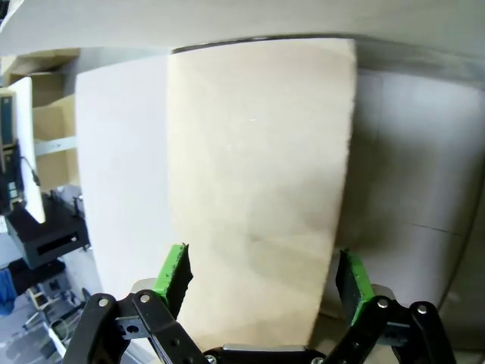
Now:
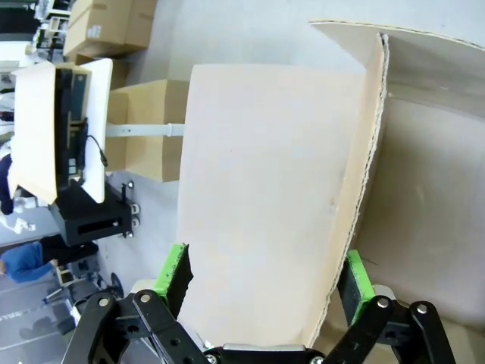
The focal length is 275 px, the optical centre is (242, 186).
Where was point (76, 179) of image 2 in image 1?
[20, 201]
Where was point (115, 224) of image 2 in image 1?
[73, 239]
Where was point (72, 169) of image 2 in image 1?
[13, 193]
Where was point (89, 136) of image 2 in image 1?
[22, 157]
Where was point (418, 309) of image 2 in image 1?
on the gripper
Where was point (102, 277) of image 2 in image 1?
[75, 294]
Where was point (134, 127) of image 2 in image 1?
[63, 140]
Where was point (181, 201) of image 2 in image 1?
[89, 213]
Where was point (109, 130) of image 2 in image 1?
[39, 149]
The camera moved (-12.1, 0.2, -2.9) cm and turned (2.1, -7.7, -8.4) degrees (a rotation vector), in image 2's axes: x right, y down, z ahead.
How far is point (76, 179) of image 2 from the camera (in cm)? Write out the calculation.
Same point in image 1: (20, 201)
Lens distortion: too large to triangulate
Depth by eye ≈ 114.8 cm
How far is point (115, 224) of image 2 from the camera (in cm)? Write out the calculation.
Same point in image 1: (73, 239)
Lens distortion: too large to triangulate
Depth by eye ≈ 227.9 cm
